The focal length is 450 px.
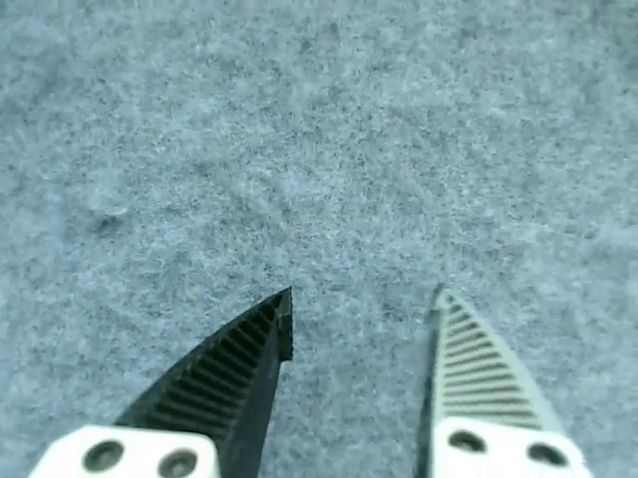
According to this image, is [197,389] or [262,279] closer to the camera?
[197,389]

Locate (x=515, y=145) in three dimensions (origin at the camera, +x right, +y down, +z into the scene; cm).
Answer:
(5.8, -2.8, 13.3)

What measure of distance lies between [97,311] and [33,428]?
0.039m

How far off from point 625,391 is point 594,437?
16 mm

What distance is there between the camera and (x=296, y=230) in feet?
0.435

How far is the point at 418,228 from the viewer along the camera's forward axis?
0.435ft

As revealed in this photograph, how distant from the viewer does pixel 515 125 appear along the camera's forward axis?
0.436 feet

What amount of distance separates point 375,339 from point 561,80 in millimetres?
94

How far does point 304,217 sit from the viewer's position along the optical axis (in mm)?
133

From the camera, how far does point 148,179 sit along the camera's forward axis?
0.133 meters

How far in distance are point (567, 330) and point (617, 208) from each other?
0.038 metres

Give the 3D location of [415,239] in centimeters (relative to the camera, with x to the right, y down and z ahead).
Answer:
(2.8, 0.0, 13.2)

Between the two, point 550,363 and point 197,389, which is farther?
point 550,363

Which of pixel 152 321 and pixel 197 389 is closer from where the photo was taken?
pixel 197 389

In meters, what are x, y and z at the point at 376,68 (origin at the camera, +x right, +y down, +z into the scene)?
(0.017, -0.051, 0.133)

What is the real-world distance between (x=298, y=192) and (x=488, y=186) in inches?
2.21

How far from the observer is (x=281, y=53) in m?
0.133

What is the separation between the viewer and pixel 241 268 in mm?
132

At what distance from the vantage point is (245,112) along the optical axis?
0.438 ft

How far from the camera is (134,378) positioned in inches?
5.18
